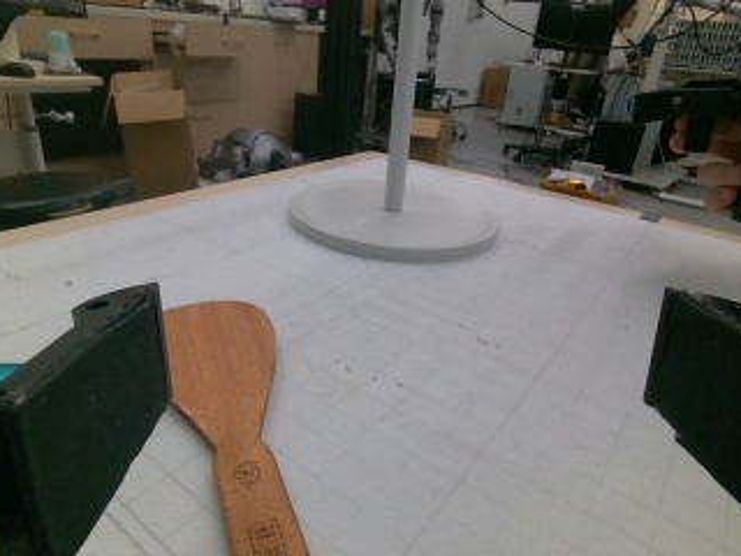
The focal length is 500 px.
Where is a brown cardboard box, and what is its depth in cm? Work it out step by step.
Location: (147, 98)
Opposite edges: (124, 137), (188, 125)
Size in pixels = sqrt((188 - 124)**2 + (137 - 125)**2) = 65 px
Actual size ~ 26.7 cm
Depth = focal length * actual size / size in pixels = 500 * 26.7 / 65 = 205.4 cm
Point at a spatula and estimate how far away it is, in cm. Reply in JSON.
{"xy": [218, 330], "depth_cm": 29.4}
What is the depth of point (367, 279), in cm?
38.7
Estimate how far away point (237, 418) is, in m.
0.232
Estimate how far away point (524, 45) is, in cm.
455.3
